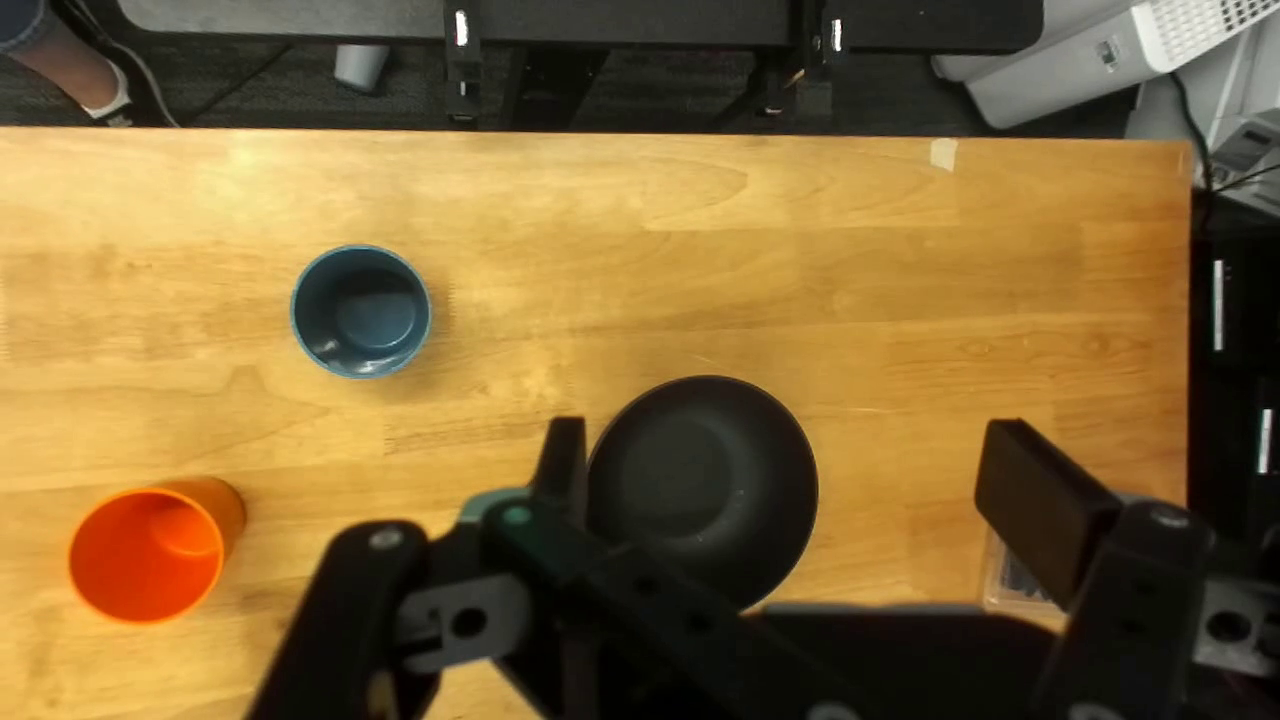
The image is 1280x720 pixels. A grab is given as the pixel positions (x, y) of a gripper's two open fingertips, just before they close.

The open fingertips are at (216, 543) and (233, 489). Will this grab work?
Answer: No

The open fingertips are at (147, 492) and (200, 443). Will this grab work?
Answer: No

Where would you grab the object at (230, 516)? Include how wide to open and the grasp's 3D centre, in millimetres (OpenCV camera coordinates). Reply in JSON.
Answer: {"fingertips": [[190, 539], [257, 490]], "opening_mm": 46, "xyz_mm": [-249, 90, 437]}

